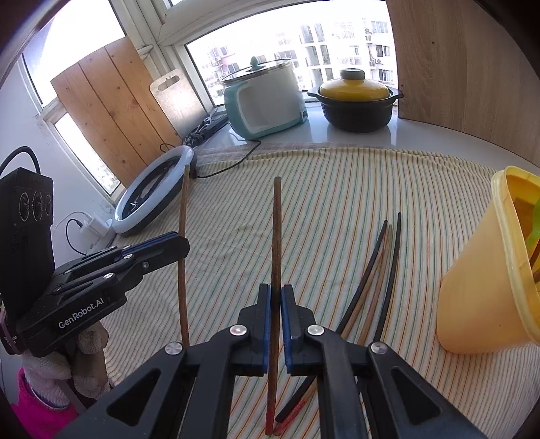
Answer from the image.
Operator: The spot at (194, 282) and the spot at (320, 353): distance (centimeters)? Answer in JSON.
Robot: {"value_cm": 21.8}
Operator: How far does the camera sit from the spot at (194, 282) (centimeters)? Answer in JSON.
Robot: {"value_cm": 25.2}
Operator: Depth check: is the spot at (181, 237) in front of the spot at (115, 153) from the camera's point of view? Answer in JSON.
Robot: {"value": true}
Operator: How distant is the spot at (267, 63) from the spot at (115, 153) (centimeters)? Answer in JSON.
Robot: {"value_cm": 43.8}
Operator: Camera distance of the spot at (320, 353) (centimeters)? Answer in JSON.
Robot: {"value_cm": 6.9}
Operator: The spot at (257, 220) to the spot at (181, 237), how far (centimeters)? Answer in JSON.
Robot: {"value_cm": 14.5}
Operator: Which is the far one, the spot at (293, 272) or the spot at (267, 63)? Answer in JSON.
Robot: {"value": "spot at (267, 63)"}
